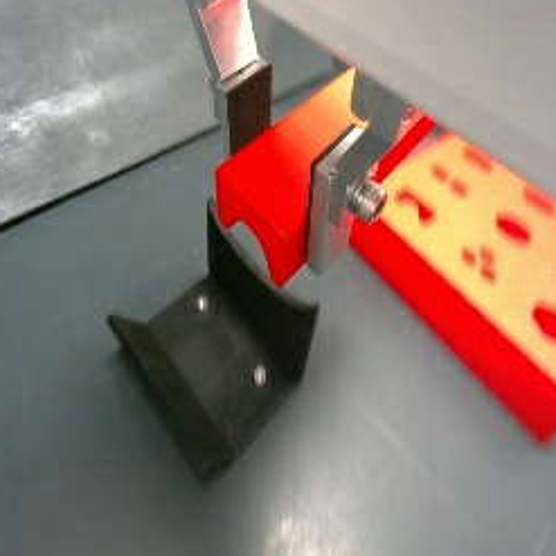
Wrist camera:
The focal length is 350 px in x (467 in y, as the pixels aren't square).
Seen from the camera, which is farther off, the fixture at [214, 363] or the spot at pixel [194, 532]?
Answer: fixture at [214, 363]
From where the camera is, is the spot at pixel [28, 102] the more distant one compared to the spot at pixel [235, 381]?
Answer: yes
Estimate the camera's range to the board at [449, 296]. (Unit: metres) Roughly is fine. Leave out the unit.
Answer: 0.32
